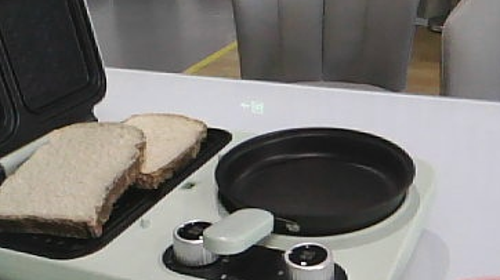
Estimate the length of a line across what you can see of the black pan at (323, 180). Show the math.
True span ≈ 15.6 cm
Edge pixels: (217, 182), (412, 182)
Span in the image = 412 - 217 = 195 px
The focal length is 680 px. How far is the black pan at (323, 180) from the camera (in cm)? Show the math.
Depth = focal length × true span / span in the image = 680 × 15.6 / 195 = 54.4 cm
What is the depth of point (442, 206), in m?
0.651
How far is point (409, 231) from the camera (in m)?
0.499
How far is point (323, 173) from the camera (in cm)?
59.8
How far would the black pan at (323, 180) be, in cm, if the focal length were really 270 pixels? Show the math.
Depth = focal length × true span / span in the image = 270 × 15.6 / 195 = 21.6 cm
